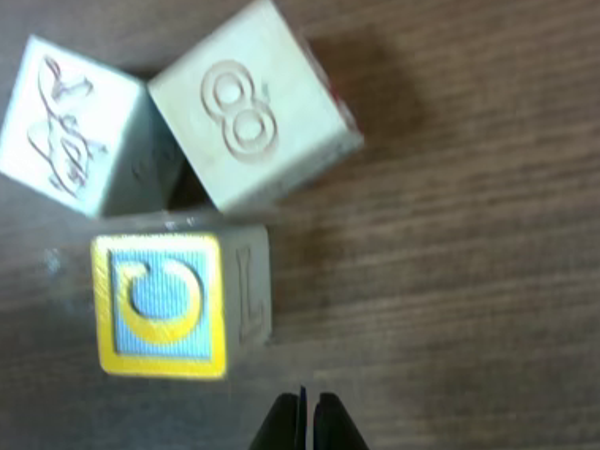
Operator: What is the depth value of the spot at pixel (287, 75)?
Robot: 0.095 meters or so.
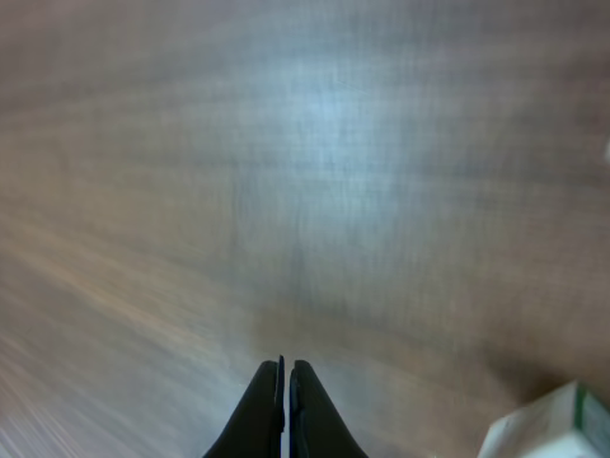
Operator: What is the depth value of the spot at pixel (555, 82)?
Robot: 0.116 meters or so.
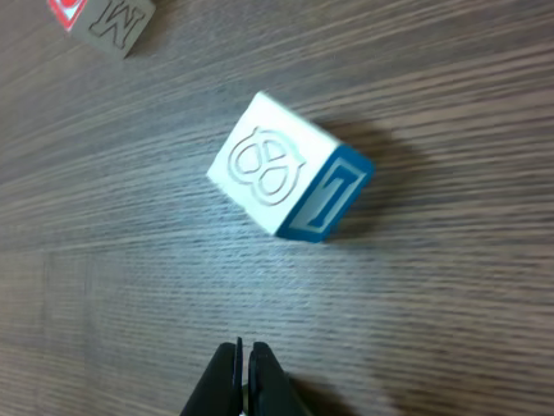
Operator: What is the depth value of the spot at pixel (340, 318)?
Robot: 0.128 meters or so.
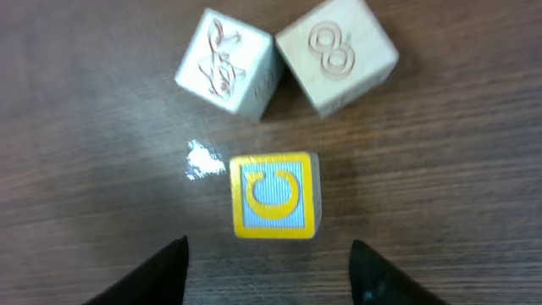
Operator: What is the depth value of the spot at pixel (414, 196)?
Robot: 0.111 meters or so.
